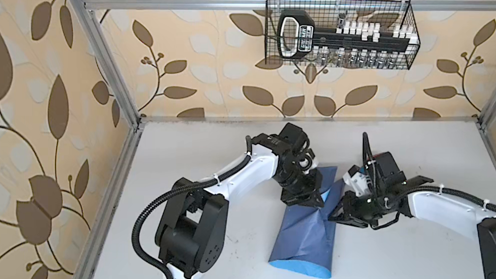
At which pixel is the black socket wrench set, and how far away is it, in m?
(352, 44), 0.847 m
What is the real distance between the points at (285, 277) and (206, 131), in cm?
59.1
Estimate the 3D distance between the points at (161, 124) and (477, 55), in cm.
100.0
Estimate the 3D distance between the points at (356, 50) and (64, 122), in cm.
73.2
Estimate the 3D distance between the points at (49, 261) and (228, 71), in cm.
67.5
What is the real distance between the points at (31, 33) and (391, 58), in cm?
80.3
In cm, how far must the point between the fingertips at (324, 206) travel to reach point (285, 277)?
19.6
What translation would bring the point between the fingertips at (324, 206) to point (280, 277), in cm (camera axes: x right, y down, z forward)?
-11.0, 16.7, -3.3
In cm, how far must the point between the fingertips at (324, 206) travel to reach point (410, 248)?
23.6
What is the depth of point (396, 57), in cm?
88.2
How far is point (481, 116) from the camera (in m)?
1.237
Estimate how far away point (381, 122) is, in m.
1.220
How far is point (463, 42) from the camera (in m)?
1.039
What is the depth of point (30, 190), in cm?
78.3
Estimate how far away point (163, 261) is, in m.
0.584
